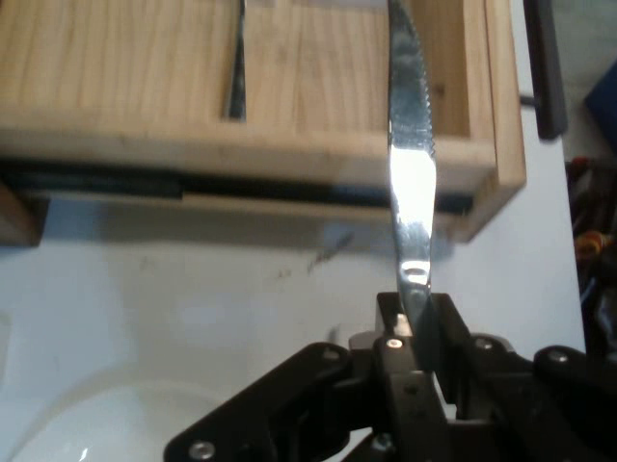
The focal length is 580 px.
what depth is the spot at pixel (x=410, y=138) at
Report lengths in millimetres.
It's 180 mm away.
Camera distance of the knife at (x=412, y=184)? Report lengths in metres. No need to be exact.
0.18 m, roughly.
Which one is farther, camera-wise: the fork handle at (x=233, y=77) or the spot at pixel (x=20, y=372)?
The fork handle at (x=233, y=77), it's more distant.
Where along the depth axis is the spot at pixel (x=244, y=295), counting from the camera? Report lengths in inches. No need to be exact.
That's 16 in.
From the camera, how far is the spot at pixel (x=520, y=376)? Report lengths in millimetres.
It's 120 mm away.
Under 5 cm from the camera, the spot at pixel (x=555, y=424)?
no
